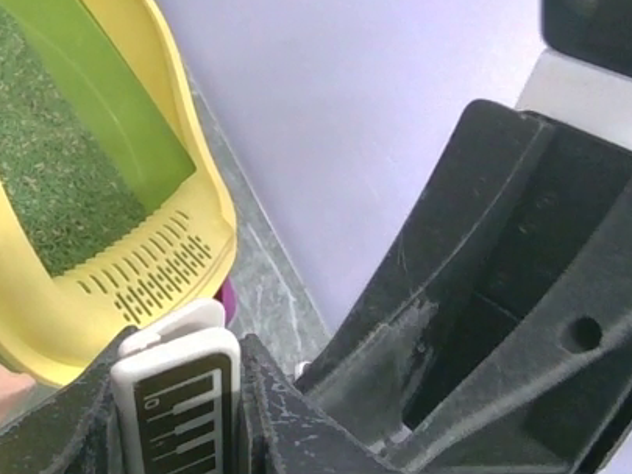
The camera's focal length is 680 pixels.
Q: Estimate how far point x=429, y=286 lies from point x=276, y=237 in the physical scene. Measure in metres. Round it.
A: About 0.63 m apart.
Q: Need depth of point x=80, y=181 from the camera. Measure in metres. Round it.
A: 0.53 m or so.
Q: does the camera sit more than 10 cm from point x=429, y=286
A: Yes
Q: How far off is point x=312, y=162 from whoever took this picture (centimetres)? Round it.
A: It's about 82 cm away.
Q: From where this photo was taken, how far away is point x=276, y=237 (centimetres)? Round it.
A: Approximately 80 cm.
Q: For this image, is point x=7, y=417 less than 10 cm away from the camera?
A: No
